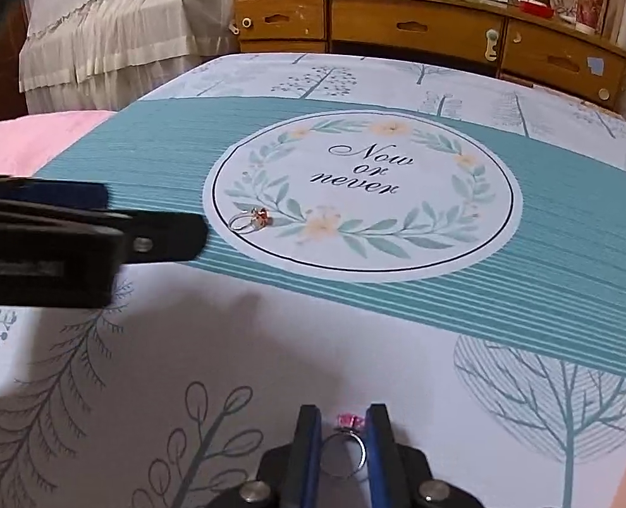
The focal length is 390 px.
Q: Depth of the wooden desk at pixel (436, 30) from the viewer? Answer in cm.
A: 89.1
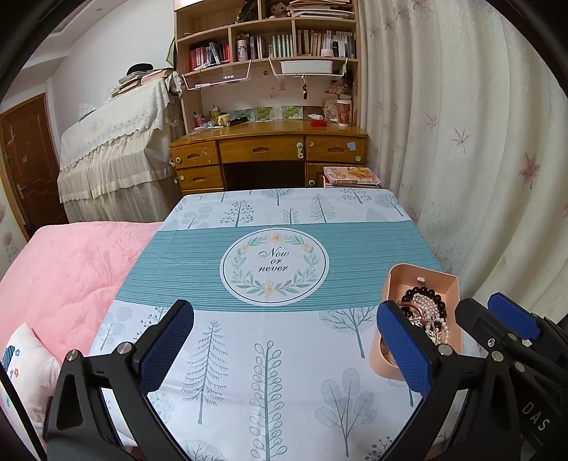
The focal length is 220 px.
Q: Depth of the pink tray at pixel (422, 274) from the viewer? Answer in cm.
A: 30.7
